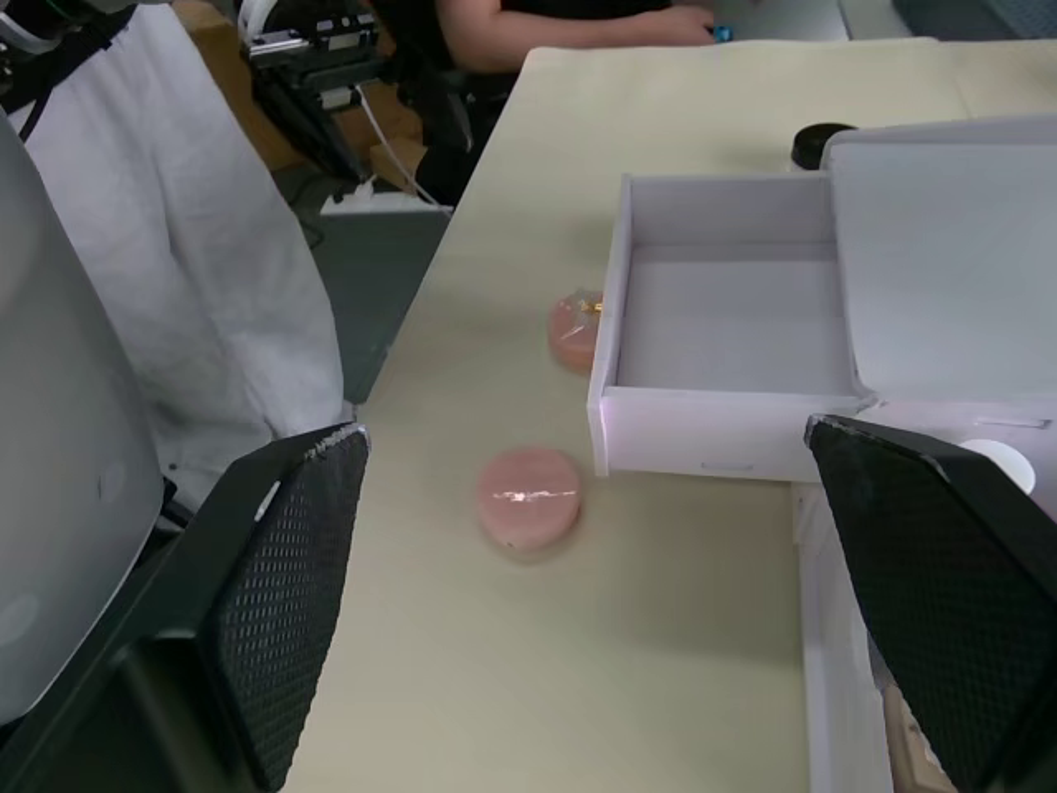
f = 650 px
Operator: Is the round pink makeup sponge seen at (530, 486)'s width under 3 centimetres?
(A) Yes
(B) No
Robot: B
